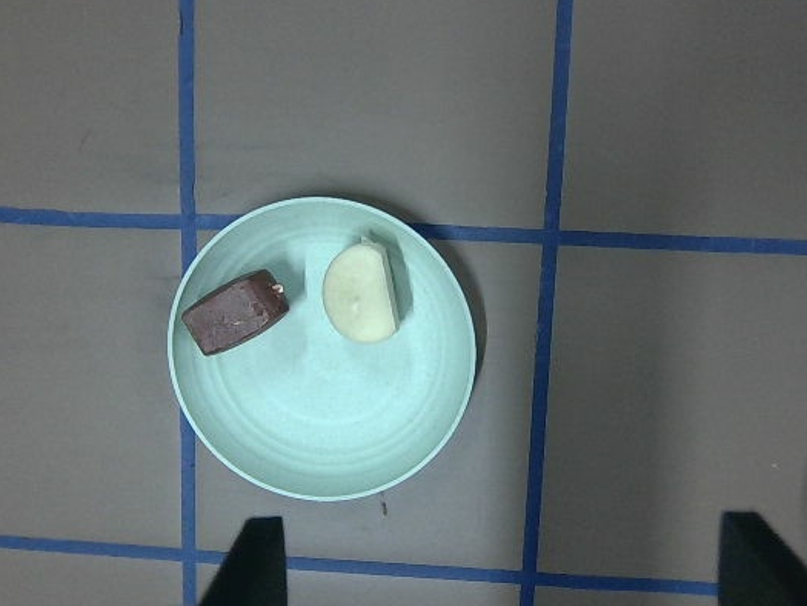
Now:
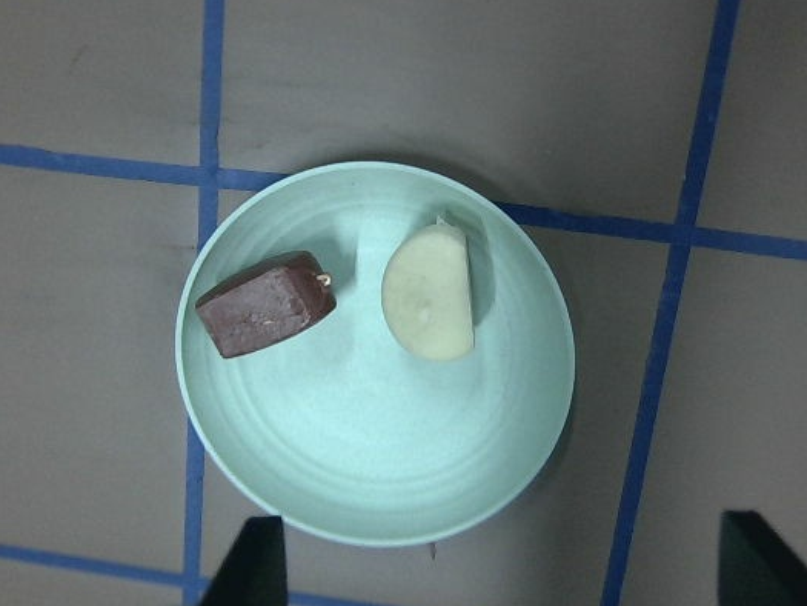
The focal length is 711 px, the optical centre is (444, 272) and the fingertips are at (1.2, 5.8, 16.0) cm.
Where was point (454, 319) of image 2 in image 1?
[378, 309]
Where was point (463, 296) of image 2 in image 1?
[383, 291]
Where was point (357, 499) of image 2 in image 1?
[318, 467]
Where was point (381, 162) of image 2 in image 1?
[316, 197]
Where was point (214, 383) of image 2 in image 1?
[199, 381]
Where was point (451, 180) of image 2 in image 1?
[368, 207]
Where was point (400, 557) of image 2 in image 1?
[356, 508]
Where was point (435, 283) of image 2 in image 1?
[361, 283]
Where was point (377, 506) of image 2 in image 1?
[335, 472]
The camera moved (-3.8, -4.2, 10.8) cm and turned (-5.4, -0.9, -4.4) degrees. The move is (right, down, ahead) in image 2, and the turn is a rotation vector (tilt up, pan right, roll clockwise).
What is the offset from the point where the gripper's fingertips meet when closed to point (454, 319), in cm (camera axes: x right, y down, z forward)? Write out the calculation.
Match in image 1: (378, 309)
Lens distortion: small
With the camera's turn undone = (378, 309) rotated by (5.4, 0.9, 4.4) degrees = (389, 237)
Shift in y = 237 - 319 = -82 px
Pixels from centre = 237 - 272 = -35 px
Depth = (focal length * move down - pixels from centre * move ahead) / shift = (711 * (-4.2) - (-35) * 10.8) / (-82) = (-2986.2 - (-378)) / (-82) = -2608.2 / (-82) = 31.8 cm
Right of the camera = (x - centre x) * depth / focal length = (454 - 444) * 31.8 / 711 = 0.4 cm
Down from the camera = (y - centre y) * depth / focal length = (319 - 272) * 31.8 / 711 = 2.1 cm
From the fingertips = (right, down, depth) - fingertips = (0.4, 2.1, 31.8) - (1.2, 5.8, 16.0) = (-0.8, -3.7, 15.8) cm
Between the fingers? no
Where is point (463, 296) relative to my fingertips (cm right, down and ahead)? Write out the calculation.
Match in image 1: (383, 291)
Lens distortion: small
With the camera's turn undone = (383, 291) rotated by (5.4, 0.9, 4.4) degrees = (395, 220)
Shift in y = 220 - 296 = -76 px
Pixels from centre = 220 - 272 = -52 px
Depth = (focal length * move down - pixels from centre * move ahead) / shift = (711 * (-4.2) - (-52) * 10.8) / (-76) = (-2986.2 - (-561.6)) / (-76) = -2424.6 / (-76) = 31.9 cm
Right of the camera = (x - centre x) * depth / focal length = (463 - 444) * 31.9 / 711 = 0.9 cm
Down from the camera = (y - centre y) * depth / focal length = (296 - 272) * 31.9 / 711 = 1.1 cm
From the fingertips = (right, down, depth) - fingertips = (0.9, 1.1, 31.9) - (1.2, 5.8, 16.0) = (-0.3, -4.7, 15.9) cm
Between the fingers? no
